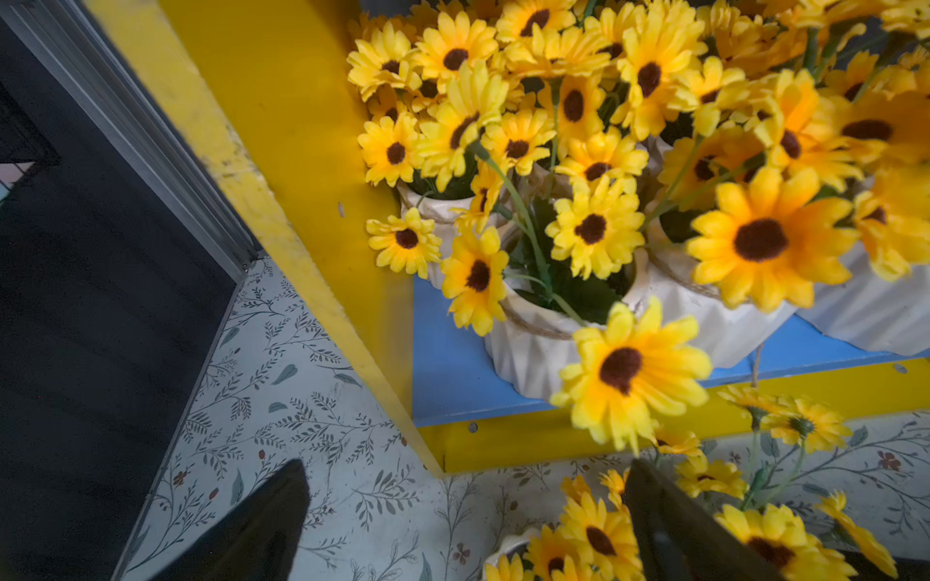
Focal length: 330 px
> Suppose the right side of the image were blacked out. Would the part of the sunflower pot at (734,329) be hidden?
Yes
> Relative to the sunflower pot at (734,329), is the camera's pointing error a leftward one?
Yes
